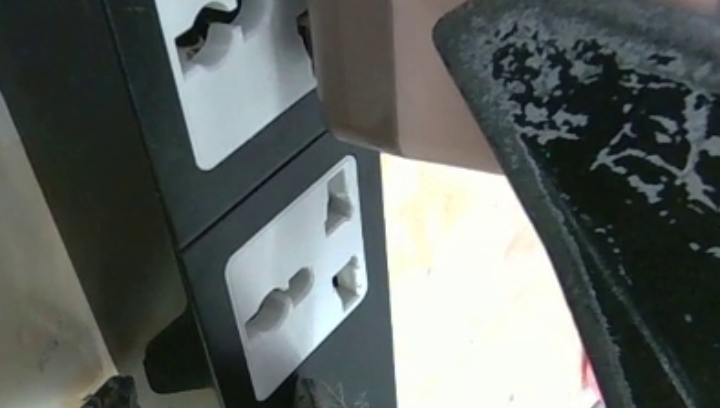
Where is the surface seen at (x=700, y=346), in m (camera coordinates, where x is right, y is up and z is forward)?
(0.037, -0.016, 0.093)

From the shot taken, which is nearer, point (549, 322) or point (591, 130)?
point (591, 130)

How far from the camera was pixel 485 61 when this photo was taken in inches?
3.45

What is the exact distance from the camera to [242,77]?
109mm

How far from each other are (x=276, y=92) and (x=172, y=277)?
0.102 feet

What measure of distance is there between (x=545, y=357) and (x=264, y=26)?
319mm

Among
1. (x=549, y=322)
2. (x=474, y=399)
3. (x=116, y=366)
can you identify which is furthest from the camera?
(x=549, y=322)

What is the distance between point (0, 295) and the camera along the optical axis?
119 mm

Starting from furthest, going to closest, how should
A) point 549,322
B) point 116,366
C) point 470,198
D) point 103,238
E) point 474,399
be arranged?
point 549,322 → point 474,399 → point 470,198 → point 116,366 → point 103,238

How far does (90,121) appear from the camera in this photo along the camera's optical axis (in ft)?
0.339

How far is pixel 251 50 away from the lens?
109mm

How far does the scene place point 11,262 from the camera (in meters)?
0.119

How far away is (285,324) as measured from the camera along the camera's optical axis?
135mm

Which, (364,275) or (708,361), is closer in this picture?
(708,361)

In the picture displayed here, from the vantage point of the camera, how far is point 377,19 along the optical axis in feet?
0.322

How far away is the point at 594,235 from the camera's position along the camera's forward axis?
0.092m

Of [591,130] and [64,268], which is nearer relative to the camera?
[591,130]

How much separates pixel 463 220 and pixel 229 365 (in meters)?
0.146

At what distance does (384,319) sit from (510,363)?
20.0 centimetres

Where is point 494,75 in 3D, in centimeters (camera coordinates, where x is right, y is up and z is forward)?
(1.3, 1.3, 8.8)

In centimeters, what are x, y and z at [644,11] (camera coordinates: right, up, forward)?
(2.5, 1.7, 7.9)

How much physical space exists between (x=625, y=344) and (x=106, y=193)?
0.071m

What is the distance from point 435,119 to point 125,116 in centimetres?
3.9
